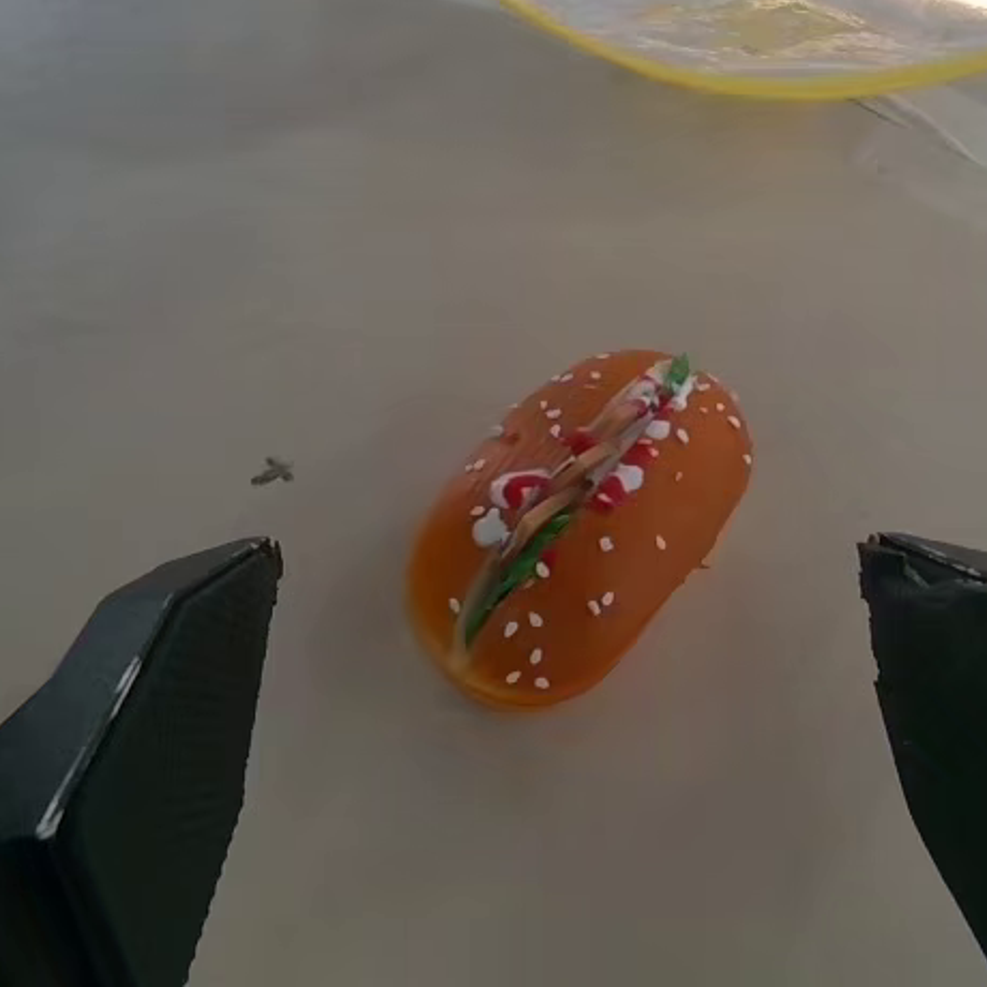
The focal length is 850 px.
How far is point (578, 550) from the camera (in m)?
0.14
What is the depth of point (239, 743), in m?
0.08
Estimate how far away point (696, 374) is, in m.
0.16
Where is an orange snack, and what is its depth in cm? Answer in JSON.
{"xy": [597, 498], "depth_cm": 13.7}
